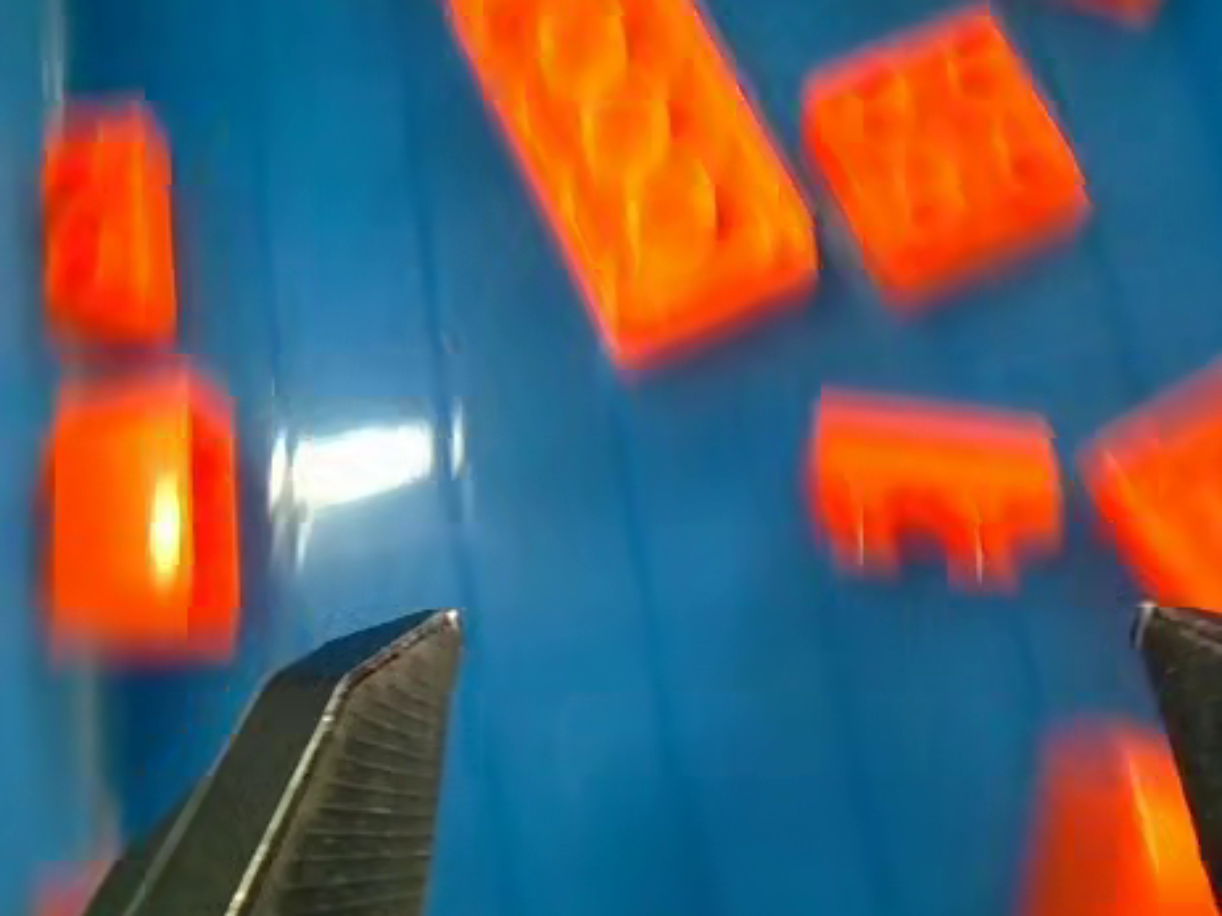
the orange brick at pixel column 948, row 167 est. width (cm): 3
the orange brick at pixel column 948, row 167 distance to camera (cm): 16
